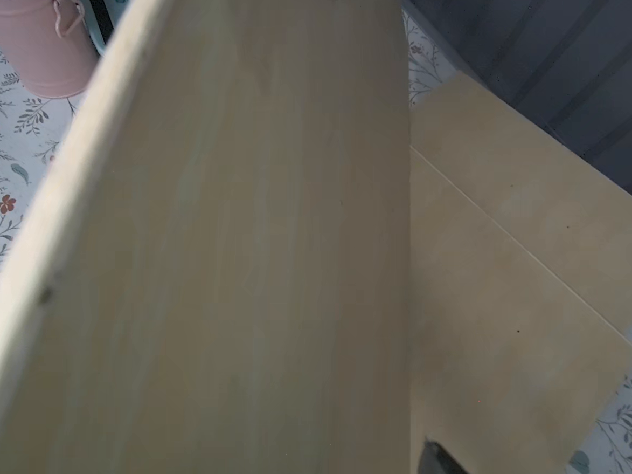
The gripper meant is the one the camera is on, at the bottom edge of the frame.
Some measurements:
What's the left-right separation from the fingertips to the pale wooden board seen at (604, 242)? In cm, please. Maybe 31.7 cm to the right.
Approach-axis distance from fingertips to the pale wooden board seen at (604, 242), please. In cm, please. Close to 27.4 cm.
